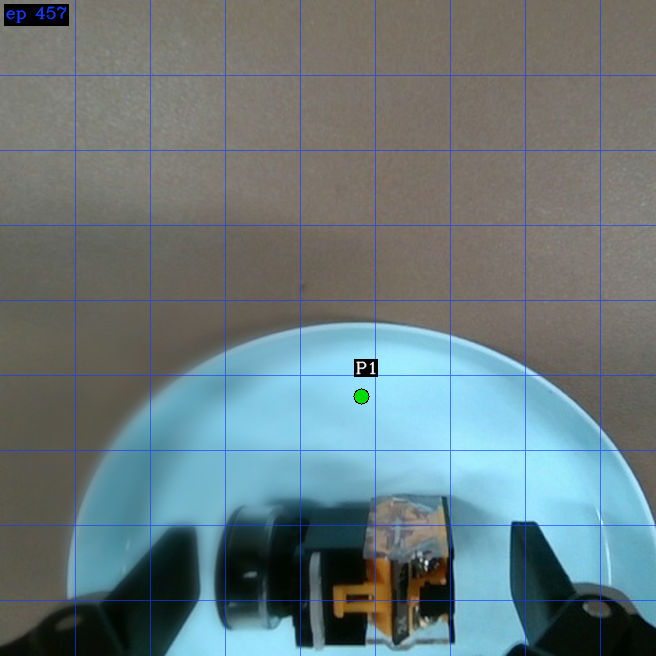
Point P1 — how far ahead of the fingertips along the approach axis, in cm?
1.3 cm
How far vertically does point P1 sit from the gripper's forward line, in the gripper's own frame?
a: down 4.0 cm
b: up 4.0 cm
b
